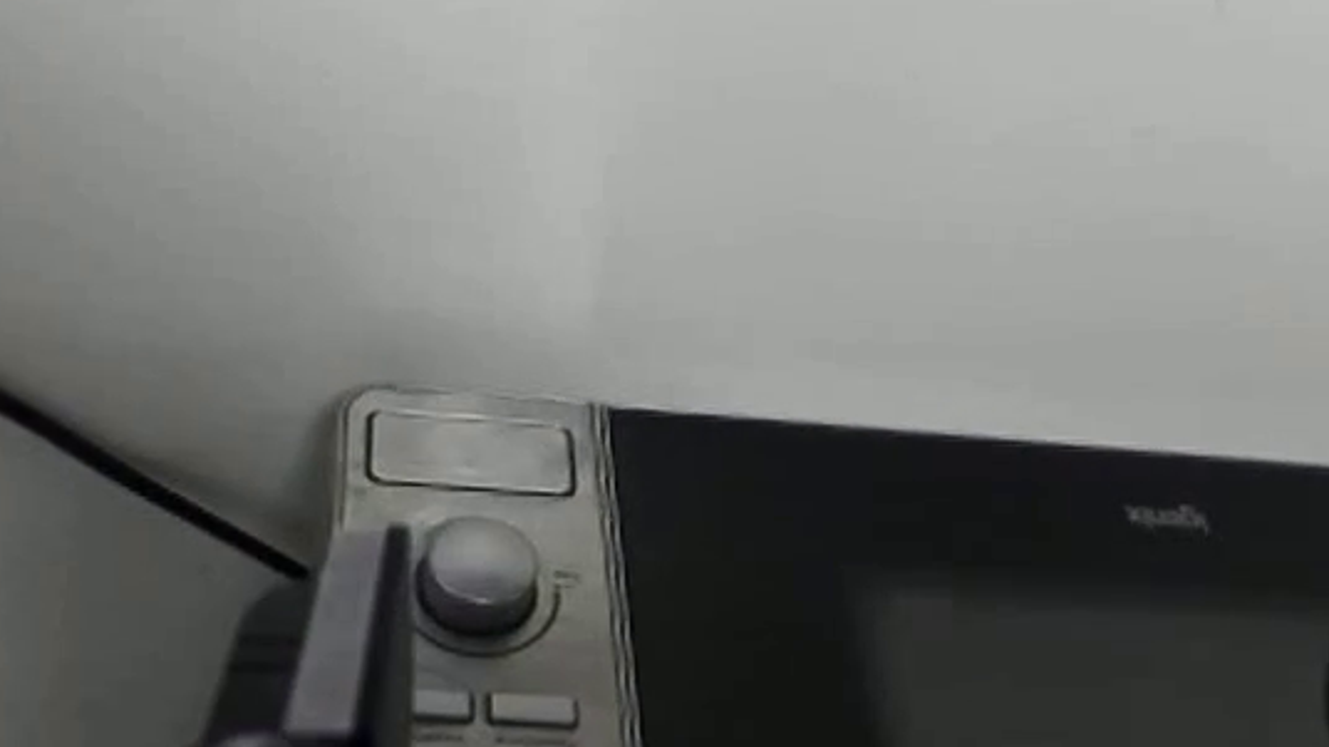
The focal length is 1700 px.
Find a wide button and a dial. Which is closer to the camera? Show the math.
Wide button: at (472, 452), depth ≈ 49.1 cm
Dial: at (477, 574), depth ≈ 44.6 cm
Depths: 44.6 < 49.1
Closer to the camera: dial
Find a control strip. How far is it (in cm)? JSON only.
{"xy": [593, 634], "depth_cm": 45.3}
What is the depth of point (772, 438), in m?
0.517
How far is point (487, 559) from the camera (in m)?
0.449
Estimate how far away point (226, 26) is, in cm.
42.5
